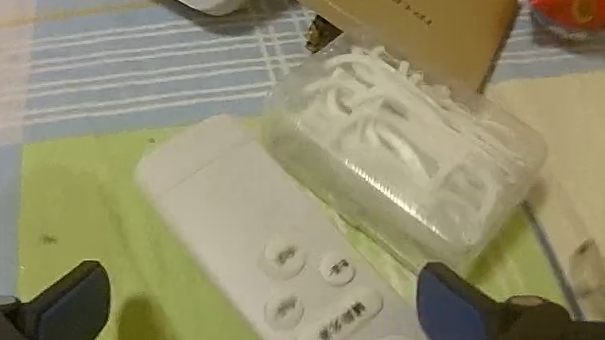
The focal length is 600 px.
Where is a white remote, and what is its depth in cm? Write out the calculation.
Position in the image: (262, 237)
Endpoints: (247, 319), (343, 236)
Apparent size = √((343 − 247)² + (319 − 236)²) = 127 px
Real size ≈ 3.7 cm
Depth = focal length × real size / apparent size = 600 × 3.7 / 127 = 17.5 cm
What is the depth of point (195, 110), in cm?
22.4
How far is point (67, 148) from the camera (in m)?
0.210
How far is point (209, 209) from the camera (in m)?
0.177
